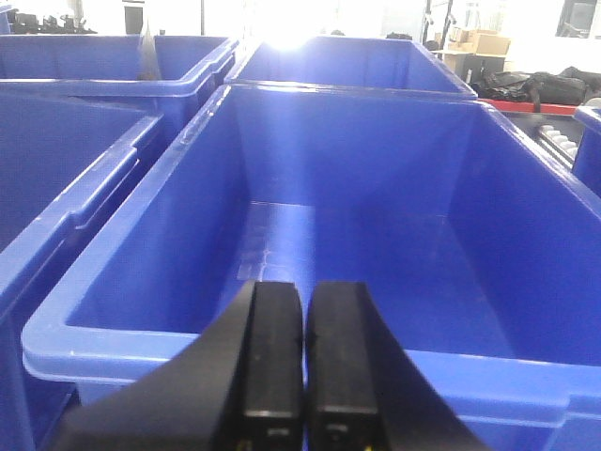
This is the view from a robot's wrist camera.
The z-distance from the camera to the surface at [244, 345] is 92 mm.
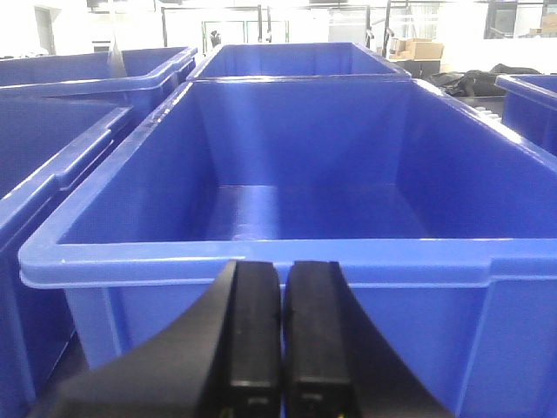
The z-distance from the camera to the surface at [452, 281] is 208 mm.
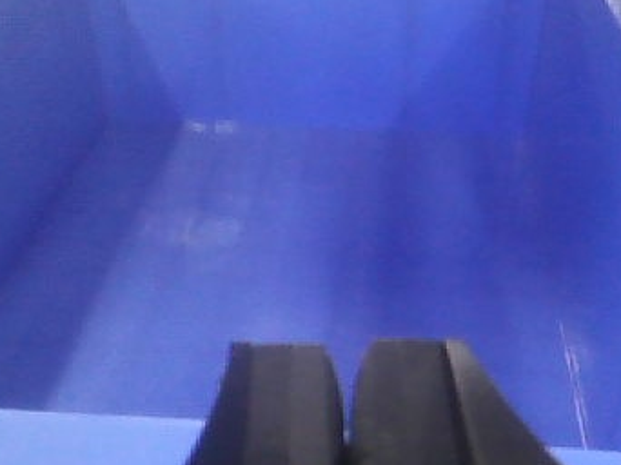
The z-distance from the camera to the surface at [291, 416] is 95 mm.
